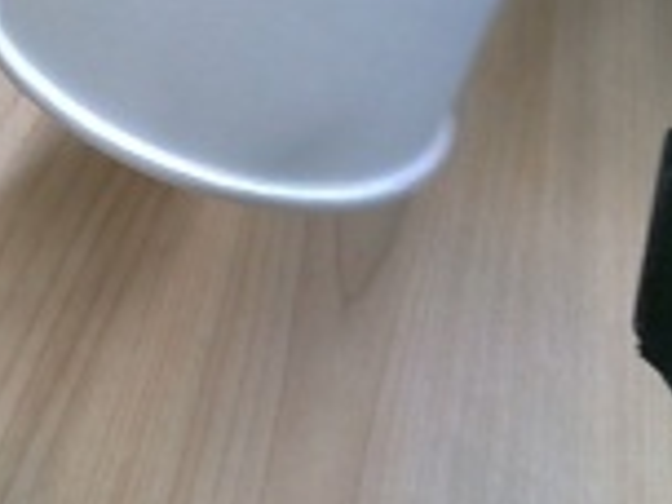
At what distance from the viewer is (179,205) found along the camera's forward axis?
0.696 ft

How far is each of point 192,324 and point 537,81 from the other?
13.8cm

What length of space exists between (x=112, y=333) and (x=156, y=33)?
0.252ft

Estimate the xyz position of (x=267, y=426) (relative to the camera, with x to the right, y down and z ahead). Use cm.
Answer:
(-1.4, 3.5, 19.7)

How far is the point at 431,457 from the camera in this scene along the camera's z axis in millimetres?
211

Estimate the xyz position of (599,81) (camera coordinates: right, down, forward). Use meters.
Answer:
(0.077, -0.051, 0.298)

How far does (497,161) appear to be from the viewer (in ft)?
0.862

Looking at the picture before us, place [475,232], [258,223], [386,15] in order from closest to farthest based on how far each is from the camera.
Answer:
1. [386,15]
2. [258,223]
3. [475,232]

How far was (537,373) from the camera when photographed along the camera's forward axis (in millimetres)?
234

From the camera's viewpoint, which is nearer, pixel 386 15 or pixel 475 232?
pixel 386 15

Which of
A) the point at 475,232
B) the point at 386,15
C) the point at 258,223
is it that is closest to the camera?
the point at 386,15

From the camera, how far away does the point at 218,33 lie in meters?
0.133

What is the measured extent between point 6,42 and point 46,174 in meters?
0.056

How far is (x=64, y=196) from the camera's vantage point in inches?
7.87

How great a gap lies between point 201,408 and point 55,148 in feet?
0.214

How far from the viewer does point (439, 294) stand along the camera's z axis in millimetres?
232

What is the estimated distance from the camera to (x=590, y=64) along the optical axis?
11.84 inches

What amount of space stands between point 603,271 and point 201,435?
12.1 centimetres

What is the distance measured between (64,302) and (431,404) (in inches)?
3.24

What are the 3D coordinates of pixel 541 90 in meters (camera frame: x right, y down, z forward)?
(0.058, -0.047, 0.285)

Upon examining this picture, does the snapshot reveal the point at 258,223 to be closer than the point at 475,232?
Yes

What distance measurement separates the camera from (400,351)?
22.0 centimetres
